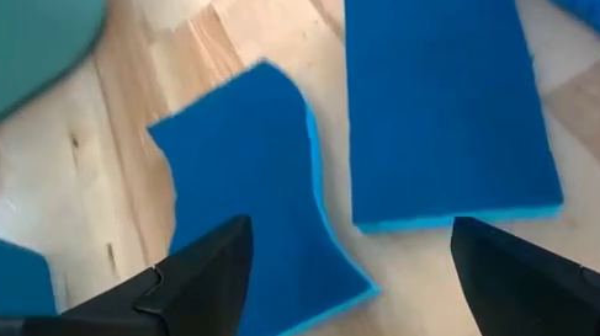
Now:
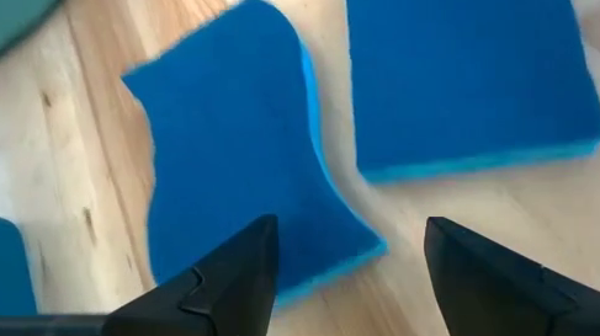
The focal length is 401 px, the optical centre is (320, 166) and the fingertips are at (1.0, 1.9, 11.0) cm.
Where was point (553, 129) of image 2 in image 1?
[520, 195]
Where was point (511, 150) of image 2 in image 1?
[484, 208]
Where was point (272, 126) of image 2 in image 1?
[280, 181]
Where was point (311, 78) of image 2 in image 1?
[314, 136]
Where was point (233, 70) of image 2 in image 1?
[246, 129]
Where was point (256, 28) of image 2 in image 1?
[267, 90]
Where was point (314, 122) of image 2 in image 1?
[316, 177]
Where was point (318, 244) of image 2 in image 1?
[316, 286]
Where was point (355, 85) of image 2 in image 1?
[352, 140]
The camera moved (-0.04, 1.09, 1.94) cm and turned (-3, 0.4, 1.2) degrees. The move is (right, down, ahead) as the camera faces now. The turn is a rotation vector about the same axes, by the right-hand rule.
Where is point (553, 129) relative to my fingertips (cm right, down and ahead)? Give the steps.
Match in image 1: (520, 195)
Lens distortion: small
Corrected for the turn = (520, 195) rotated by (3, -0.4, -1.2) degrees = (516, 170)
Shift in y = 170 - 129 = 41 px
Pixels from centre = 170 - 166 = 4 px
Depth = (focal length * move down - pixels from centre * move ahead) / shift = (401 * 1.09 - 4 * 1.94) / 41 = (437.09 - 7.76) / 41 = 429.33 / 41 = 10.5 cm
Right of the camera = (x - centre x) * depth / focal length = (553 - 320) * 10.5 / 401 = 6.1 cm
Down from the camera = (y - centre y) * depth / focal length = (129 - 166) * 10.5 / 401 = -1.0 cm
Offset = (right, down, depth) - fingertips = (6.1, -1.0, 10.5) - (1.0, 1.9, 11.0) = (5.1, -2.9, -0.5) cm
Is that point where the fingertips would close? no
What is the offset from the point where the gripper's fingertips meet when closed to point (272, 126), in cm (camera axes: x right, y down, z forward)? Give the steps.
Match in image 1: (280, 181)
Lens distortion: small
Corrected for the turn = (280, 181) rotated by (3, -0.4, -1.2) degrees = (277, 161)
Shift in y = 161 - 126 = 35 px
Pixels from centre = 161 - 166 = -5 px
Depth = (focal length * move down - pixels from centre * move ahead) / shift = (401 * 1.09 - (-5) * 1.94) / 35 = (437.09 - (-9.7)) / 35 = 446.79 / 35 = 12.8 cm
Right of the camera = (x - centre x) * depth / focal length = (272 - 320) * 12.8 / 401 = -1.5 cm
Down from the camera = (y - centre y) * depth / focal length = (126 - 166) * 12.8 / 401 = -1.3 cm
Offset = (right, down, depth) - fingertips = (-1.5, -1.3, 12.8) - (1.0, 1.9, 11.0) = (-2.5, -3.2, 1.8) cm
Is that point where the fingertips would close? no
